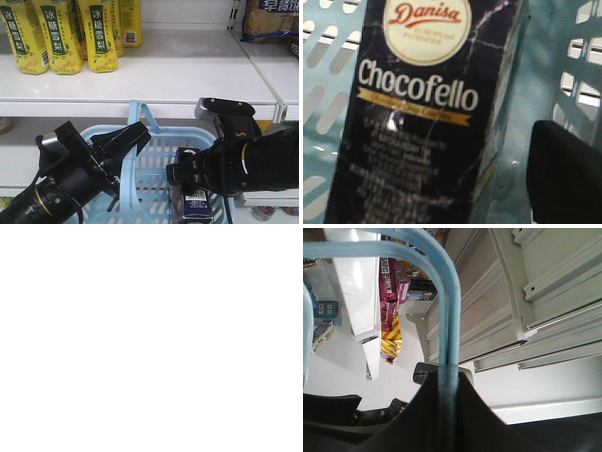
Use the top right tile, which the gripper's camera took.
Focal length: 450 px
**Question:** Is it an upward or downward move in the gripper's image to point at the Chocofello cookie carton at (427, 113)?
**Answer:** up

**Question:** Find the left/right offset of the Chocofello cookie carton at (427, 113) relative to the tips of the gripper. In mm, please. A rough figure will do.
**Answer:** right 7

**Question:** How far back from the lens is the Chocofello cookie carton at (427, 113)? In mm, please. A rough figure will do.
**Answer:** 111

